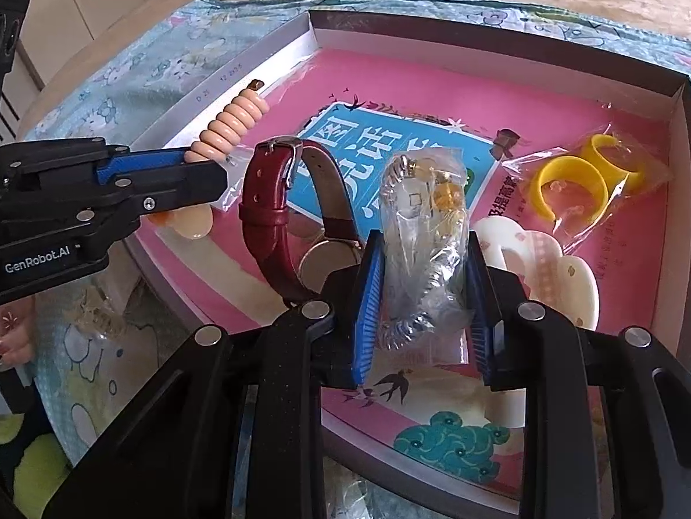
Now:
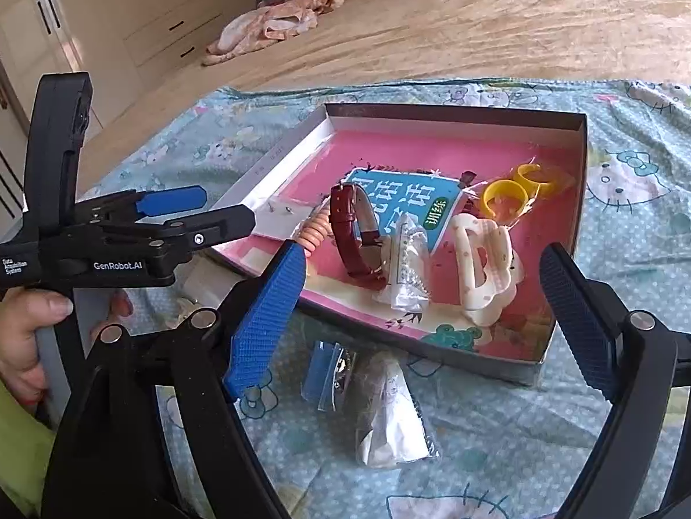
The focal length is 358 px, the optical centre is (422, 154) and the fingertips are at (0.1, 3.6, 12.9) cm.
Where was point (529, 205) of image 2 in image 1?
[608, 207]
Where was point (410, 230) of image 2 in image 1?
[407, 217]
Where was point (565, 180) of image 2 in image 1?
[656, 172]
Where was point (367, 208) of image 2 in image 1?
[332, 176]
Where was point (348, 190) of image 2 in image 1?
[285, 155]
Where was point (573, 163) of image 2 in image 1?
[661, 145]
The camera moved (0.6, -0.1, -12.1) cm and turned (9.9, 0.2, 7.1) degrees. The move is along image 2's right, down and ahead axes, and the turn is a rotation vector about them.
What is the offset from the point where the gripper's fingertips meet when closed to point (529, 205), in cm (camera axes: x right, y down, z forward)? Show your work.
In image 1: (608, 207)
Lens distortion: too large to triangulate
Depth ≈ 26.2 cm
Right of the camera ≈ 8.2 cm
Down from the camera ≈ 3.9 cm
Offset = (right, down, depth) - fingertips = (8.2, 3.9, 26.2) - (0.1, 3.6, 12.9) = (8.1, 0.3, 13.3) cm
Would the fingertips close on that exact spot? no
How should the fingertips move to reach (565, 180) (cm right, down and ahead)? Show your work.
In image 1: (656, 172)
Lens distortion: too large to triangulate
Depth ≈ 27.7 cm
Right of the camera ≈ 11.7 cm
Down from the camera ≈ 2.2 cm
Offset = (right, down, depth) - fingertips = (11.7, 2.2, 27.7) - (0.1, 3.6, 12.9) = (11.6, -1.4, 14.8) cm
Would the fingertips close on that exact spot? no
